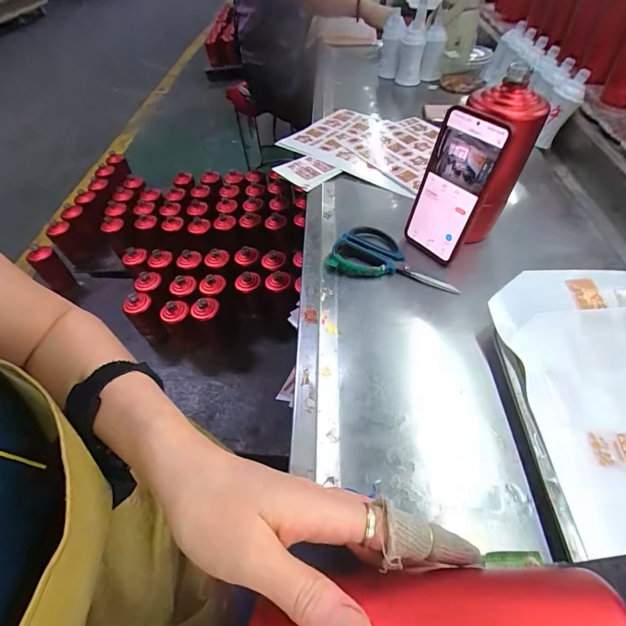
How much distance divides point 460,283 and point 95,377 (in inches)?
15.63

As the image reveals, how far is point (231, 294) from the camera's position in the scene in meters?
1.126

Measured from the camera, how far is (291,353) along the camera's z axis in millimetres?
1101

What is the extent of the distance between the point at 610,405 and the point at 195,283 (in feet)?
3.252

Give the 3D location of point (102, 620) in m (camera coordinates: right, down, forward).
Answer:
(-0.146, 0.213, 0.251)

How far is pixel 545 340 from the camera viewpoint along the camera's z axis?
368 mm

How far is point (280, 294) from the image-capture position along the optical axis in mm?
1086

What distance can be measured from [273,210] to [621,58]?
0.962 m

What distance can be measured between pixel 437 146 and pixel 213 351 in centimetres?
90.2

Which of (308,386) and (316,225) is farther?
(316,225)

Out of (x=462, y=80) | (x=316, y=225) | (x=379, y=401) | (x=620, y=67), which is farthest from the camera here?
(x=462, y=80)

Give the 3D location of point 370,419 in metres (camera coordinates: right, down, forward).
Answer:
(0.054, 0.100, 0.342)

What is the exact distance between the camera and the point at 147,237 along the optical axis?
1.320 metres

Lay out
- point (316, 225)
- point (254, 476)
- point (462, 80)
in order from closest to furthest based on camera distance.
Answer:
point (254, 476), point (316, 225), point (462, 80)

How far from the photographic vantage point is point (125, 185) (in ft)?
4.694

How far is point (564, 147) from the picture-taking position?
0.697m

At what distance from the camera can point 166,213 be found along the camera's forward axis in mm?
1327

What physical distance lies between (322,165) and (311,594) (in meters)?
0.607

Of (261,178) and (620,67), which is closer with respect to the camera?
(620,67)

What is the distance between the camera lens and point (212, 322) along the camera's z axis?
1.144m

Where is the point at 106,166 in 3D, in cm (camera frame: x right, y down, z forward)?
(-88.7, -62.8, 155.5)

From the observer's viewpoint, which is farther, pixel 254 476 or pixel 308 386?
pixel 308 386

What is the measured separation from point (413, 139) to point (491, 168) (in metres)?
0.365
